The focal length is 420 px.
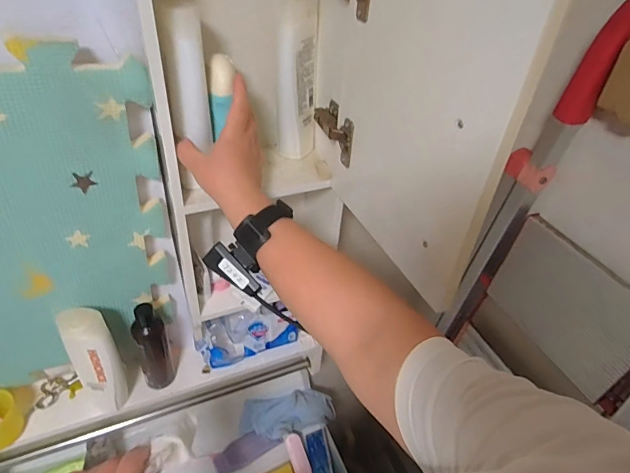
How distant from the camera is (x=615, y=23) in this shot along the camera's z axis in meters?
0.491

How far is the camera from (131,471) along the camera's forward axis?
1.348 ft

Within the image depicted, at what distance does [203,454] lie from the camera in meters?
1.012

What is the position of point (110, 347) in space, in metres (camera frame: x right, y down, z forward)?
(-0.315, 0.168, 0.636)

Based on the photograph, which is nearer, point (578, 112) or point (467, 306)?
point (578, 112)

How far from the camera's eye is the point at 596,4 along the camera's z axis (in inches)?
23.15

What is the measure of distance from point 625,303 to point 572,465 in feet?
1.494

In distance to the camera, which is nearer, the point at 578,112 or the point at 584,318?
the point at 578,112

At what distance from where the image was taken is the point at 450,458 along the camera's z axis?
0.277 meters

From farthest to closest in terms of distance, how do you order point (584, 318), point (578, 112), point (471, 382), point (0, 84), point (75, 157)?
point (584, 318) > point (578, 112) > point (75, 157) > point (0, 84) > point (471, 382)

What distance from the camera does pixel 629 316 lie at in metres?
0.570

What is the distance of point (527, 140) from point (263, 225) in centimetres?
49.3

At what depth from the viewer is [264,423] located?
1030mm

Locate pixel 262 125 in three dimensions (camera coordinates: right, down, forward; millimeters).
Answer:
(-81, -168, 618)

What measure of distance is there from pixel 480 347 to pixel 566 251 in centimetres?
30.9

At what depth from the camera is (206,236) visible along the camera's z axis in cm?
63.1

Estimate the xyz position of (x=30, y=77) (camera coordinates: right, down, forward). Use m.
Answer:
(-0.296, -0.165, 0.409)

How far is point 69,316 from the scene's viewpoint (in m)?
0.582

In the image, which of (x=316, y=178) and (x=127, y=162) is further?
(x=316, y=178)

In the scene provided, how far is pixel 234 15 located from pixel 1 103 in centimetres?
28.3

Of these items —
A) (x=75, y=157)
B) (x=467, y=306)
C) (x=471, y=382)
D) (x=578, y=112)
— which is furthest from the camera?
(x=467, y=306)

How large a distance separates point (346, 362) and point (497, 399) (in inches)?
5.36

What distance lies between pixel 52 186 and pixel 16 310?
0.235 m
